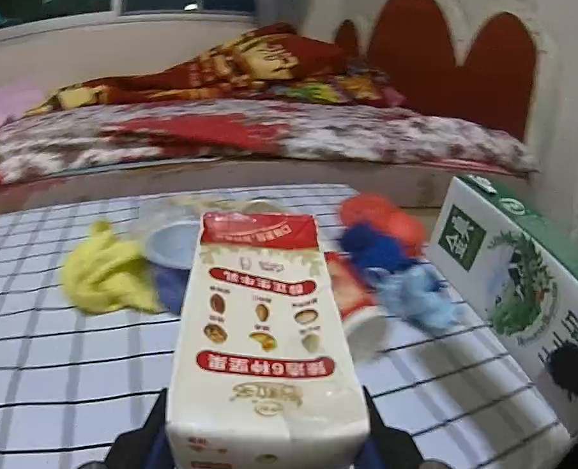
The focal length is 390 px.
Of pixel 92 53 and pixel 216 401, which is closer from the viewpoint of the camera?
pixel 216 401

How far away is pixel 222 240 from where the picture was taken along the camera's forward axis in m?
0.13

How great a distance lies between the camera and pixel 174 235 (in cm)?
33.9

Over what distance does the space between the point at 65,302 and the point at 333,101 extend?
1.32 m

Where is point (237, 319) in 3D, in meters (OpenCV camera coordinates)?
(-0.014, 0.023, 0.103)

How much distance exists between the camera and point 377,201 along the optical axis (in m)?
0.43

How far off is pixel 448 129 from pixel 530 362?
874 mm

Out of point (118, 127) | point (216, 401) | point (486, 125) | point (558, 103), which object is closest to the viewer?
point (216, 401)

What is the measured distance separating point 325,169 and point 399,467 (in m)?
0.69

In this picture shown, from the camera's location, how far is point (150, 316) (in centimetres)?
29.8

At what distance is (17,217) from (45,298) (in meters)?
0.27

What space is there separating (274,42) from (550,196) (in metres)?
1.22

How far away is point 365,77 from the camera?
5.006 feet

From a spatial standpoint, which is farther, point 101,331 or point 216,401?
point 101,331

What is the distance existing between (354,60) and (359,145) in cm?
100.1

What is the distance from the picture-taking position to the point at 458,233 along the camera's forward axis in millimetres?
169

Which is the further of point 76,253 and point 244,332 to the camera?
point 76,253

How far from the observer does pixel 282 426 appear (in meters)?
0.07

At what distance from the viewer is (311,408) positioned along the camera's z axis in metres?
0.08

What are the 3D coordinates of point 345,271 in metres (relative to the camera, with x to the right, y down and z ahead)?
(0.038, 0.024, 0.258)

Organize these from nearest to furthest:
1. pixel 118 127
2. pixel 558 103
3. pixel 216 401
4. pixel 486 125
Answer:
pixel 216 401 → pixel 118 127 → pixel 558 103 → pixel 486 125

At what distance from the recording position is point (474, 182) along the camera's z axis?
16.5 cm

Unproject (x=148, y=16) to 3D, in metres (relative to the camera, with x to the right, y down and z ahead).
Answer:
(-0.710, -1.198, 1.768)
